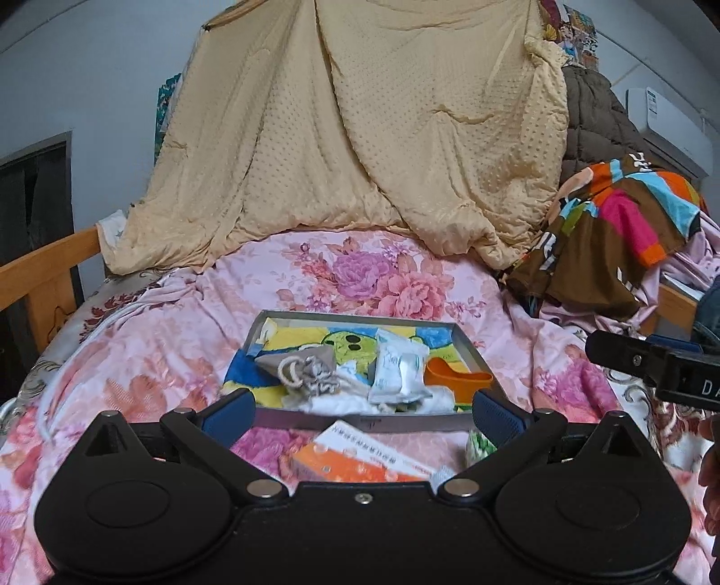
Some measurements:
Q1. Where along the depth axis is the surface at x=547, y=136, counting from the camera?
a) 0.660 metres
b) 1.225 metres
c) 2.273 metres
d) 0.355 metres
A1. a)

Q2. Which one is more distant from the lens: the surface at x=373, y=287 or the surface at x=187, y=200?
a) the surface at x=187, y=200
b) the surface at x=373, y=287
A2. a)

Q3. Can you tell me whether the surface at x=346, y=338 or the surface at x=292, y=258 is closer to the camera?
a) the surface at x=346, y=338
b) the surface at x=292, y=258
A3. a)

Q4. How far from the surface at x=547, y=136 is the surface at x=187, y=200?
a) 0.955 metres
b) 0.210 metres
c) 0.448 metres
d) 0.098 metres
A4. a)

